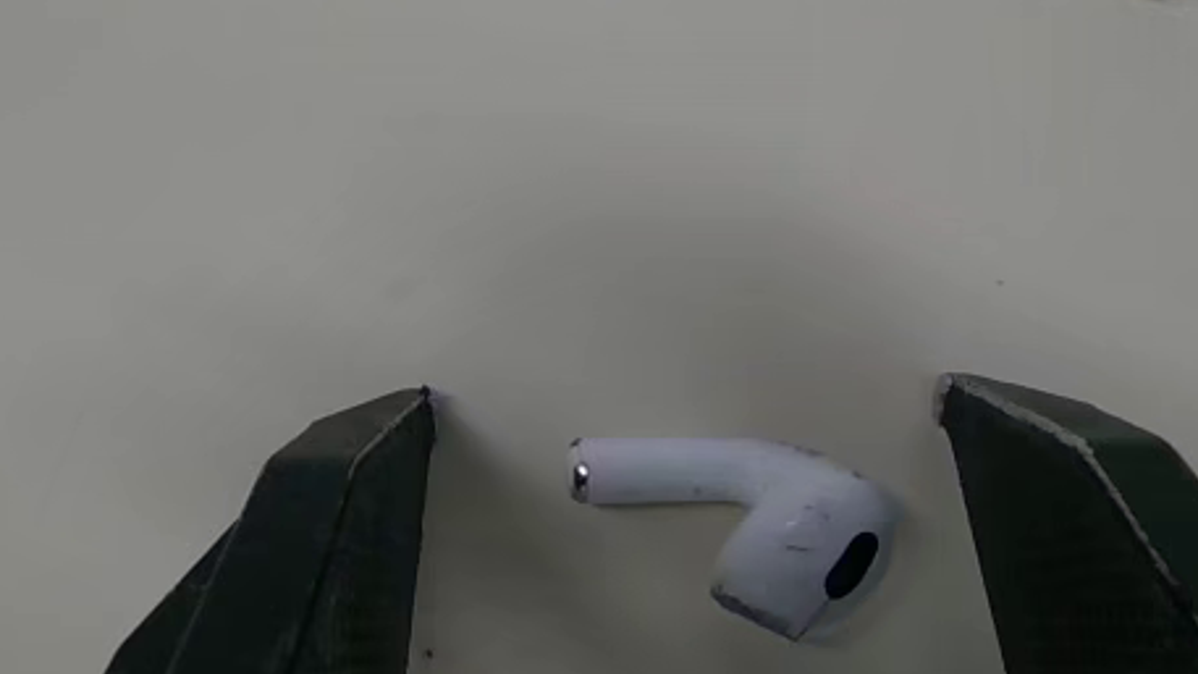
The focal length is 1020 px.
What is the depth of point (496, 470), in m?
0.100
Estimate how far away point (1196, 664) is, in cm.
6.1
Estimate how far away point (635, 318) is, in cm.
10.2
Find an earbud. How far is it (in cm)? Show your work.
Pixel: (806, 554)
Edge pixels: (585, 438), (876, 584)
Span in the image = sqrt((876 - 585)^2 + (584 - 438)^2) = 326 px
True span: about 3.0 cm
Depth = focal length * true span / span in the image = 1020 * 3.0 / 326 = 9.4 cm
